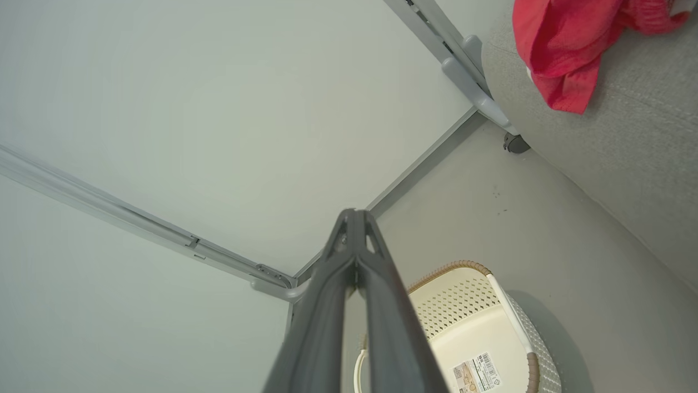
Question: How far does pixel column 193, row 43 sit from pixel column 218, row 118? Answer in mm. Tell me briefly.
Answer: Around 188 millimetres, point to point.

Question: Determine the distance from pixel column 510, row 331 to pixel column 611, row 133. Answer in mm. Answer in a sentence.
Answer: It comes to 382 millimetres.

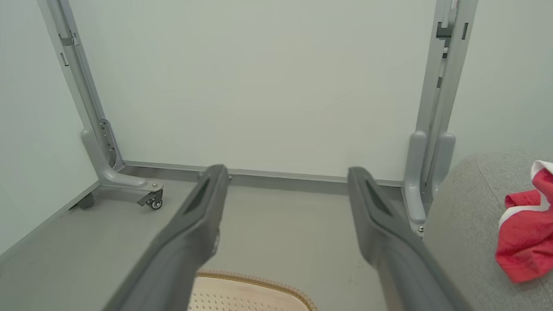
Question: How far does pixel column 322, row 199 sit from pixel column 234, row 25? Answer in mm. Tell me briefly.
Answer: Around 547 millimetres, point to point.

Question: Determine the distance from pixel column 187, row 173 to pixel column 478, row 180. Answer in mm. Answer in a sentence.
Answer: It comes to 862 millimetres.

